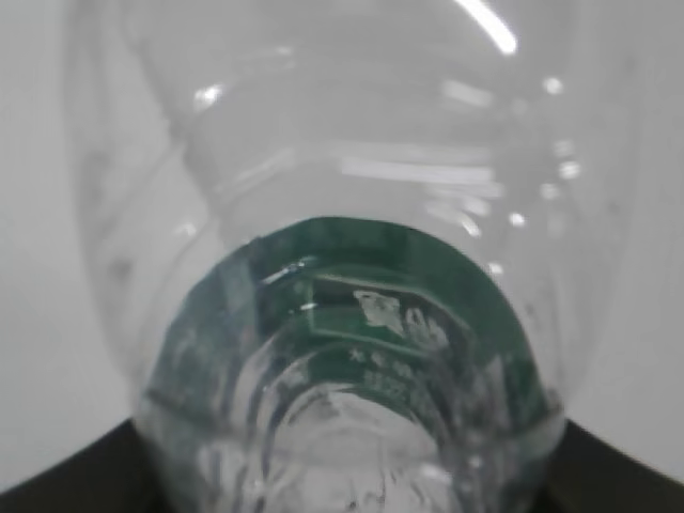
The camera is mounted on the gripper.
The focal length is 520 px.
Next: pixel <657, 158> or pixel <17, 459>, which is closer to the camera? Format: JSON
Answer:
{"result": "pixel <17, 459>"}
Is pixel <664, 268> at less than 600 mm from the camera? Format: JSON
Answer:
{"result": true}
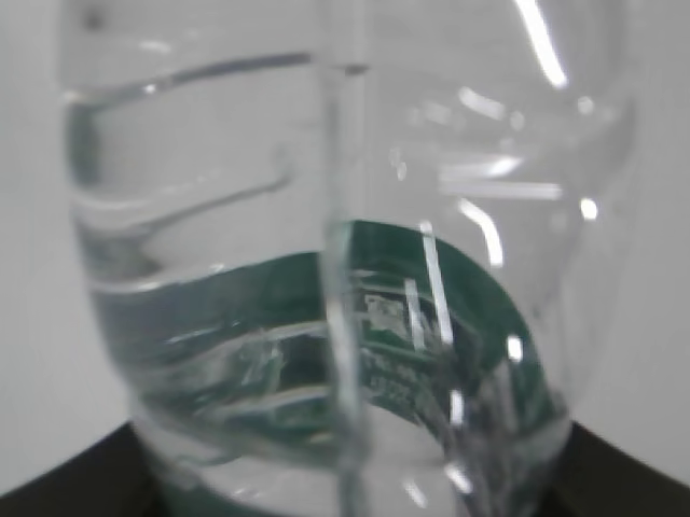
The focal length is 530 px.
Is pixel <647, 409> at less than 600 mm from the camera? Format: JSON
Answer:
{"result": true}
